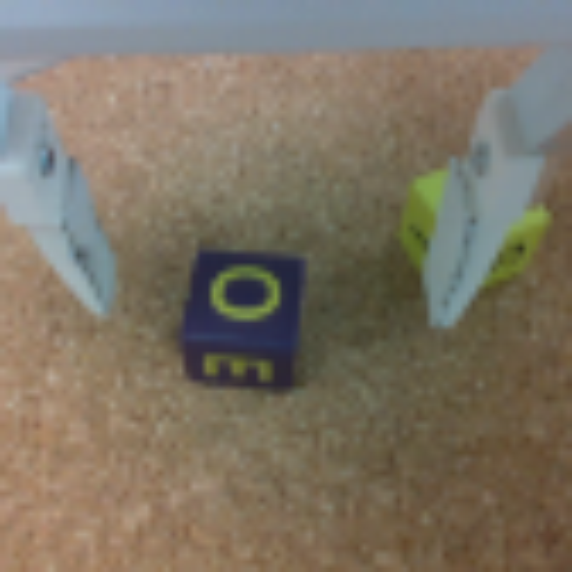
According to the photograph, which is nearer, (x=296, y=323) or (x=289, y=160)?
(x=296, y=323)

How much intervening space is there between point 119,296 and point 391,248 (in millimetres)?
102

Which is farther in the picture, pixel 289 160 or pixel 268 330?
pixel 289 160

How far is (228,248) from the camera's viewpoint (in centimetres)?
26.9

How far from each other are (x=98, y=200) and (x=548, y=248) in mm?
173

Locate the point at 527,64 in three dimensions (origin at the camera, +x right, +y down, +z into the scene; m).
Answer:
(0.108, -0.102, 0.331)

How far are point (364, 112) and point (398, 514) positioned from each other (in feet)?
0.56

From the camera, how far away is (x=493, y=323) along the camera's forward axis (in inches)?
10.10

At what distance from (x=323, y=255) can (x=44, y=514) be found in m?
0.13

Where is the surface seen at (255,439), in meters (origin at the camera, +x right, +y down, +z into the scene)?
(-0.012, 0.049, 0.230)

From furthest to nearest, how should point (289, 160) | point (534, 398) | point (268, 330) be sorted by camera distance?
1. point (289, 160)
2. point (534, 398)
3. point (268, 330)

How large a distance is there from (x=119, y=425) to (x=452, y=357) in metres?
0.11

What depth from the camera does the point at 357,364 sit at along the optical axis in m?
0.24

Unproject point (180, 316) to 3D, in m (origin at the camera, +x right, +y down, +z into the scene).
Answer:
(-0.039, 0.011, 0.252)

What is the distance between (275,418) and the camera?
234 mm

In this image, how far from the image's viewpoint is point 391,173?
0.958ft

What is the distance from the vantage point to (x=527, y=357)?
250 mm

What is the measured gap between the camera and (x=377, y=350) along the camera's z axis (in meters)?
0.25

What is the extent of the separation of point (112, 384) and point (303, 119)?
140 mm

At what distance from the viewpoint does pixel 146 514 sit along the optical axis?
21.6 centimetres

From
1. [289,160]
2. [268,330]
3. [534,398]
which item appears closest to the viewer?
[268,330]

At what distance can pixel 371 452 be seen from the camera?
229 mm

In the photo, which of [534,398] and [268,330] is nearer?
[268,330]
